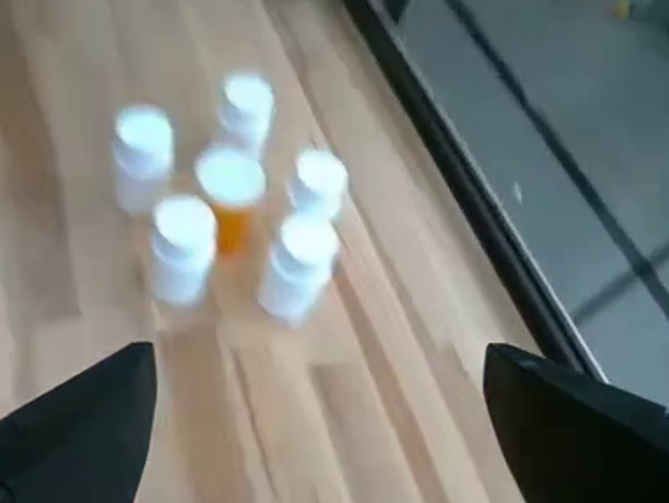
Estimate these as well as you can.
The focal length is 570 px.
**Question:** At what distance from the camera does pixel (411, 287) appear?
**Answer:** 439 millimeters.

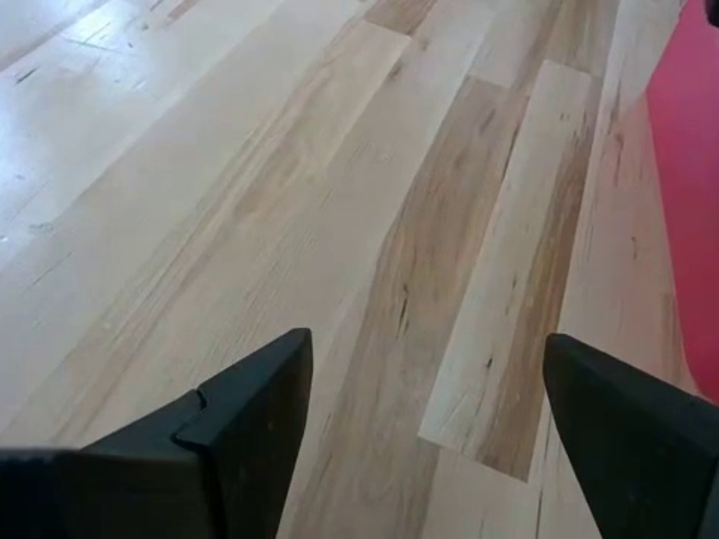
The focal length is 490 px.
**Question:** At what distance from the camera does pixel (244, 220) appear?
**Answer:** 229 millimeters.

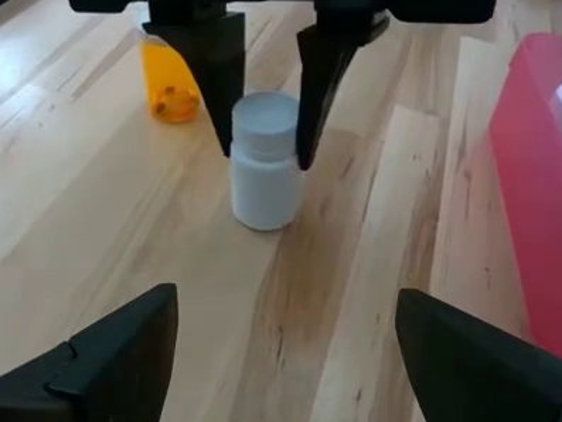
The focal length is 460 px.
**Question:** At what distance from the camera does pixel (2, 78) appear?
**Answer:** 338 millimeters.

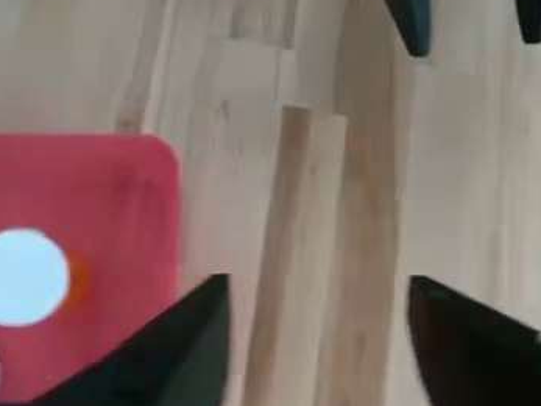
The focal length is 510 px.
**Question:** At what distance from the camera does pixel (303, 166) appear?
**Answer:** 330 millimeters.

